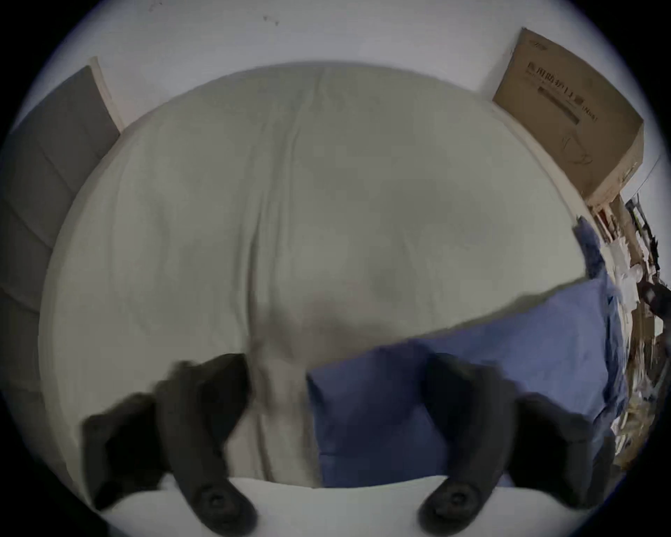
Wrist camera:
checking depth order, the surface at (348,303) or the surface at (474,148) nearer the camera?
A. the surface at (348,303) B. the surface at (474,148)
A. the surface at (348,303)
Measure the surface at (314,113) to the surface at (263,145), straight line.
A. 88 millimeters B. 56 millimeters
A. 88 millimeters
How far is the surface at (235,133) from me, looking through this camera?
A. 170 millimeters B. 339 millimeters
A. 170 millimeters
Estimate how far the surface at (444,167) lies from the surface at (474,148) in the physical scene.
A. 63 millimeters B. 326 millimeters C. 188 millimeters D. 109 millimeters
D. 109 millimeters
